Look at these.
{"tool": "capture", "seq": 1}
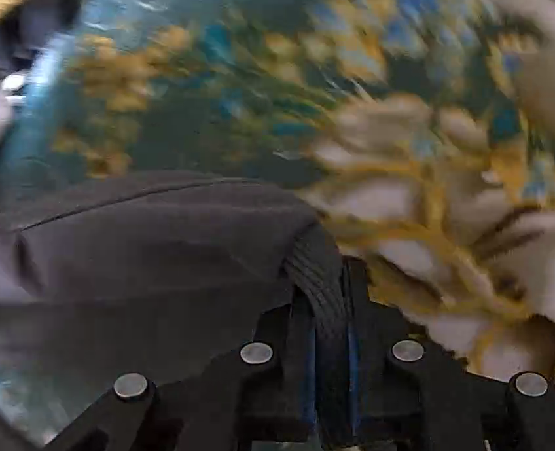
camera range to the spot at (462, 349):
161 mm.
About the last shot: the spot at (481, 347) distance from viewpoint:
158 mm.
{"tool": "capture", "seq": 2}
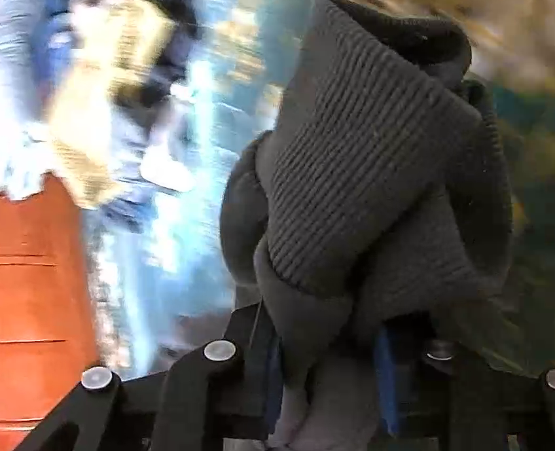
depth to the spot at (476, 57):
180 mm.
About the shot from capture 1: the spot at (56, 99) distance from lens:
277 mm.
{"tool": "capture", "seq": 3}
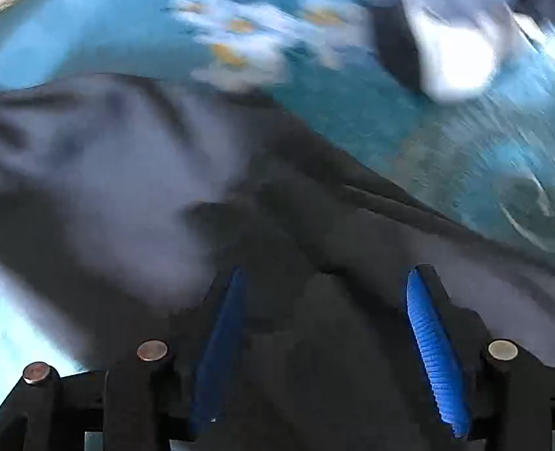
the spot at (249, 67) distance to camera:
307 mm.
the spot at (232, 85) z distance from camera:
305 mm.
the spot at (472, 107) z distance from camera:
260 mm.
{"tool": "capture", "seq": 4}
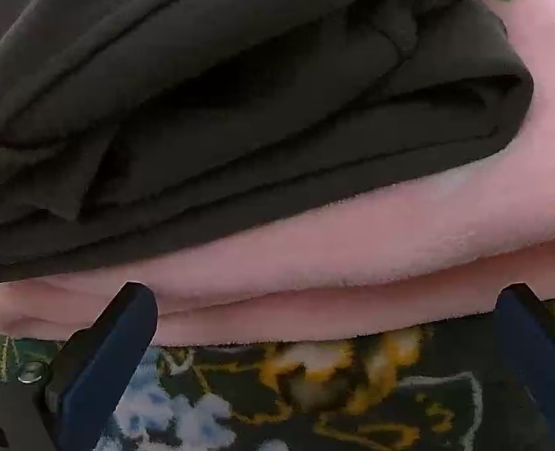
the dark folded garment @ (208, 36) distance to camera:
72 mm.
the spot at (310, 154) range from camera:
96 mm.
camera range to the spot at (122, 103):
78 mm.
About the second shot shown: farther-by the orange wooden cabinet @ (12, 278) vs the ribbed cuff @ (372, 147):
1046 mm.
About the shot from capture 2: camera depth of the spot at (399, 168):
63 mm.
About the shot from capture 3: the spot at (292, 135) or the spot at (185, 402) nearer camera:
The spot at (185, 402).
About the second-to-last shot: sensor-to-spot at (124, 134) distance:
284 mm.
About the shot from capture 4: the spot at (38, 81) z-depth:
72 mm.
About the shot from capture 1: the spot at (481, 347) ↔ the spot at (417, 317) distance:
33 mm.
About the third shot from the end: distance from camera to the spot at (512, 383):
67 mm.
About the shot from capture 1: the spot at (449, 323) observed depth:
165 mm.
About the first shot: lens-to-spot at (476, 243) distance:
164 mm.
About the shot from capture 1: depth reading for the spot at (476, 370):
158 mm.
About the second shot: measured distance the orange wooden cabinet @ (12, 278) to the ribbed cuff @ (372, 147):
1391 mm.
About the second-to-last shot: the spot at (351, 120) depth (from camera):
275 mm.
